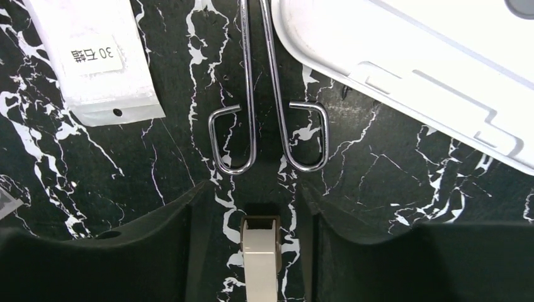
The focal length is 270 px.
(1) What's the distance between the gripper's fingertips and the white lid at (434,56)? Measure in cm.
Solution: 11.5
